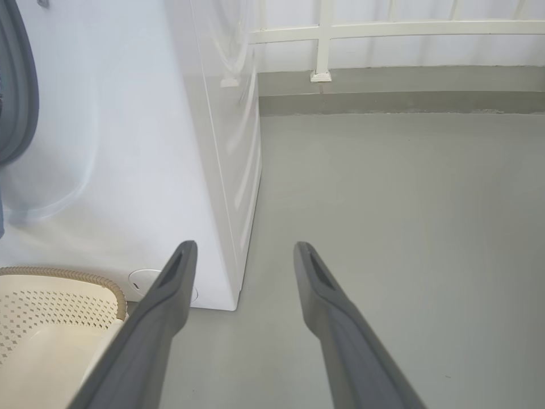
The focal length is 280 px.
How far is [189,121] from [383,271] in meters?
0.416

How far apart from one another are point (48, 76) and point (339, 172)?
619mm

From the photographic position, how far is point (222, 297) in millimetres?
400

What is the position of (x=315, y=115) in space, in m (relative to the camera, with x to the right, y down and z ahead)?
(0.137, -0.292, 0.973)

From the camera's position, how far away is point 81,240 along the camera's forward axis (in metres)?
0.334

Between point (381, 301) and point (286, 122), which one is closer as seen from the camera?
point (381, 301)

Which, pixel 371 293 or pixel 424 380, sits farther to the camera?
pixel 371 293

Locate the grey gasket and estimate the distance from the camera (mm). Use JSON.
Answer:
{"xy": [24, 86], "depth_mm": 224}

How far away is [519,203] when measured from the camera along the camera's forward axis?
607 mm

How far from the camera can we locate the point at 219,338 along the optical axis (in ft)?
1.351

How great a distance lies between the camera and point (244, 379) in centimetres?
36.6

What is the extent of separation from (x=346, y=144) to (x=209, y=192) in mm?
635

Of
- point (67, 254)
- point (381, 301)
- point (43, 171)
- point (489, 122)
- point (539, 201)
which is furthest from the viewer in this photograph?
point (489, 122)

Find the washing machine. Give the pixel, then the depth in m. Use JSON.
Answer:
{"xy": [130, 141], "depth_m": 0.233}

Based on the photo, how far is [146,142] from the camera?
0.765 feet

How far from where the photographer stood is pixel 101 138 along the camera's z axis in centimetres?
23.4

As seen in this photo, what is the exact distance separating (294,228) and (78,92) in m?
0.442

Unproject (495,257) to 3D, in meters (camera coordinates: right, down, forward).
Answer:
(0.377, 0.090, 0.508)

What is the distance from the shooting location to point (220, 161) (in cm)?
30.9
